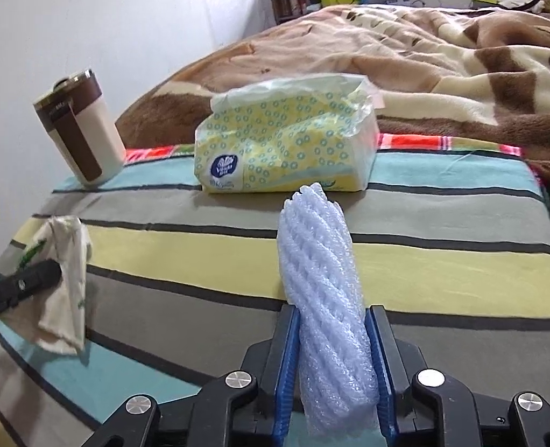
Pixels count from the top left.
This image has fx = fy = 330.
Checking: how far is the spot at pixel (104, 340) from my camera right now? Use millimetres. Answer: 187 mm
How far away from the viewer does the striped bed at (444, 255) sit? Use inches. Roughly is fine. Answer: 7 in
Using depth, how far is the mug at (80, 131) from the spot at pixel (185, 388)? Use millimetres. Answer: 279 mm
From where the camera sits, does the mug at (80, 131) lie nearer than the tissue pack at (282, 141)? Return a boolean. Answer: False
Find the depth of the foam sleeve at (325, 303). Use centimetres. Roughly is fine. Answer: 11 cm
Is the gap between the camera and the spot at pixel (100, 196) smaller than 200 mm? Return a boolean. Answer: False
